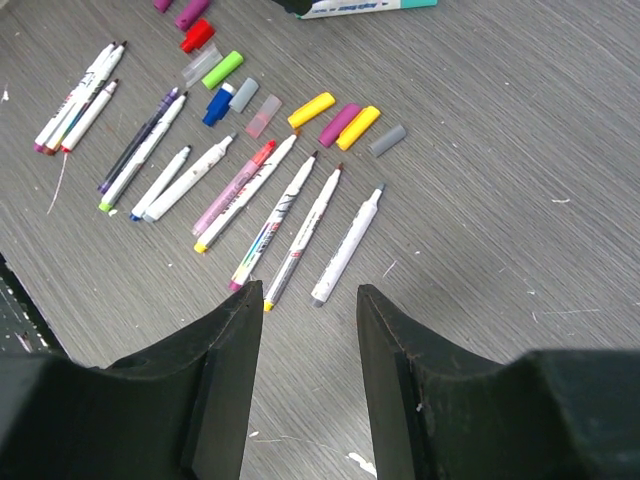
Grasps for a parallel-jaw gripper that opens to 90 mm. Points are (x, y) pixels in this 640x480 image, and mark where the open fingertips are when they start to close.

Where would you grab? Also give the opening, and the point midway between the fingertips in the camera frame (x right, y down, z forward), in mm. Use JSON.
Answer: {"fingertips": [[263, 208], [294, 226]], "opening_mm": 32, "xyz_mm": [-30, -23, 330]}

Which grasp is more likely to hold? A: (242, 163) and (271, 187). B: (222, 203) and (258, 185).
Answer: A

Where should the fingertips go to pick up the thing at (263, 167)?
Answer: [[242, 156], [278, 186]]

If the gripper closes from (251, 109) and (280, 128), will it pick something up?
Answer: Yes

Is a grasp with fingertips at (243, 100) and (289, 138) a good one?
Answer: No

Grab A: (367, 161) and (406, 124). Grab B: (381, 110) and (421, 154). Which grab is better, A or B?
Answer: A

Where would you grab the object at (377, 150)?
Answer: [[358, 165], [416, 118]]

